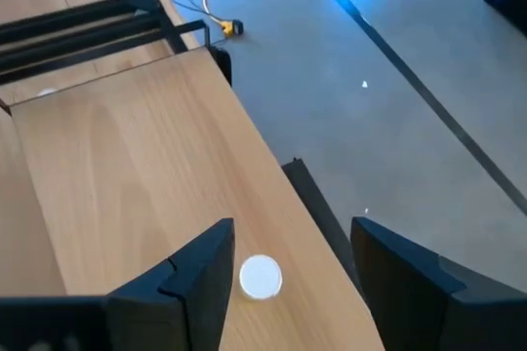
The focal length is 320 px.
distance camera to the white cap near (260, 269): 7.6 in
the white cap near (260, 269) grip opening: 1.0 in
